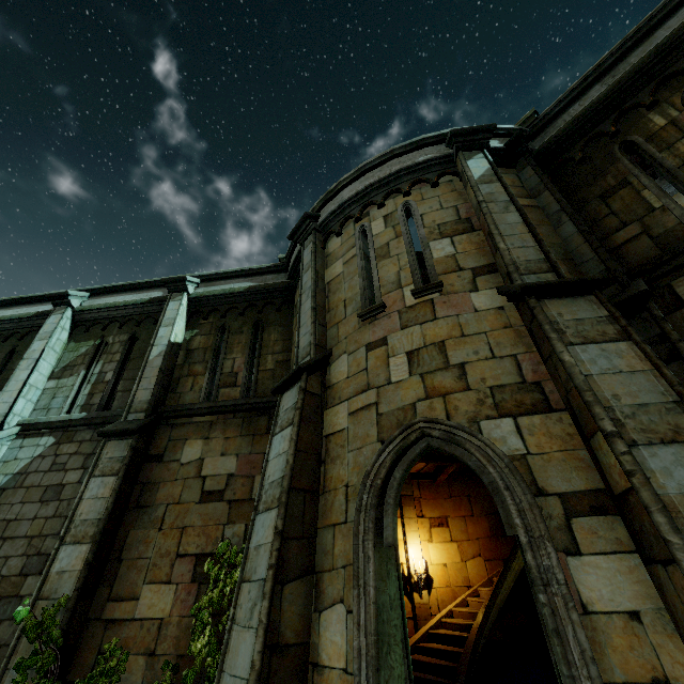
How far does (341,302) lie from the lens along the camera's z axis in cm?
679

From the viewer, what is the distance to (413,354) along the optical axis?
5043 millimetres

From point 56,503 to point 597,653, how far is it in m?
8.89

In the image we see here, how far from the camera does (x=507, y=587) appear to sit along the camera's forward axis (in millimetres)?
8344

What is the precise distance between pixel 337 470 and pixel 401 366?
5.76ft

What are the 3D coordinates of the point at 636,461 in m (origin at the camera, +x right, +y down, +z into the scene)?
(2.45, 0.99, 2.85)

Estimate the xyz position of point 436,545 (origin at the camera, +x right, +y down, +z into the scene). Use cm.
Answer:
(306, 659, 1106)

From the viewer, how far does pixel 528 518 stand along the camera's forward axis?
3.27 meters

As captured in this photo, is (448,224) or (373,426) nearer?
(373,426)

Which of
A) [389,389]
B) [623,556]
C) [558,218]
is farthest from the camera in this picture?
[558,218]

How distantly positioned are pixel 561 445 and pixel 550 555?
3.67 ft

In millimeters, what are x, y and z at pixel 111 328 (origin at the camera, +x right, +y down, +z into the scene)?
(-6708, -389, 9961)

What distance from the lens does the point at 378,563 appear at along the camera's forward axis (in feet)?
12.6

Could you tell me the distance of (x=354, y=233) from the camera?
24.8ft

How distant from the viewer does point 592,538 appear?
3.10 m

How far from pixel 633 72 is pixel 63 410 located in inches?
541

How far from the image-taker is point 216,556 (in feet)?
19.3

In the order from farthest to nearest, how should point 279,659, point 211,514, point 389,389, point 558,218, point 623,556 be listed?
point 211,514 > point 558,218 > point 389,389 > point 279,659 > point 623,556

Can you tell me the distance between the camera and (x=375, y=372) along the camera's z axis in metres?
5.25

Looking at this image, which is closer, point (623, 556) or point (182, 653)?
point (623, 556)

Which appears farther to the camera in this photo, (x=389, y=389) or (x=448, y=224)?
(x=448, y=224)

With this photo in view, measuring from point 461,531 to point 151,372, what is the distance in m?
10.6

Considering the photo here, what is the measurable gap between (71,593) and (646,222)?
10.6 m
